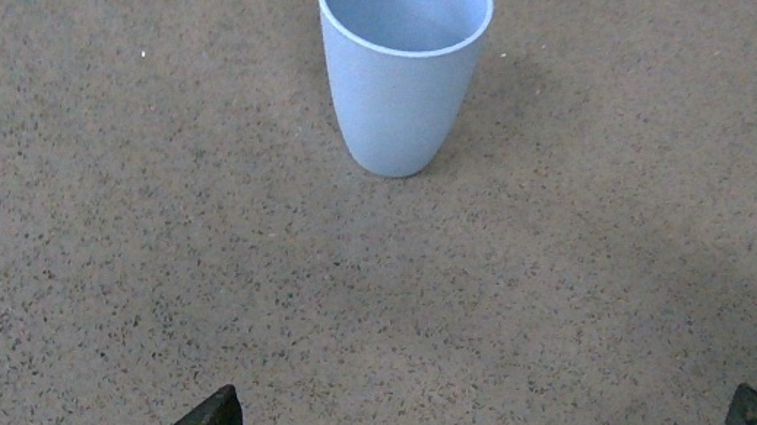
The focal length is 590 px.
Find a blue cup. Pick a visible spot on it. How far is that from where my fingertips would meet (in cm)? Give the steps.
Where the fingertips would meet: pixel (476, 406), depth ≈ 10.2 cm
Blue cup: pixel (406, 5), depth ≈ 29.3 cm
Forward = object depth − fingertip depth = 29.3 − 10.2 = 19.1 cm
Right of the fingertips ≈ -1.8 cm
Down from the fingertips ≈ -16.2 cm
Total distance = √(forward² + right² + down²) = √(19.1² + (-1.8)² + (-16.2)²) = 25.1 cm
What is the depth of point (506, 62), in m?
0.387
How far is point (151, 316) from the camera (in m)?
0.276
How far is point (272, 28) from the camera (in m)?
0.366
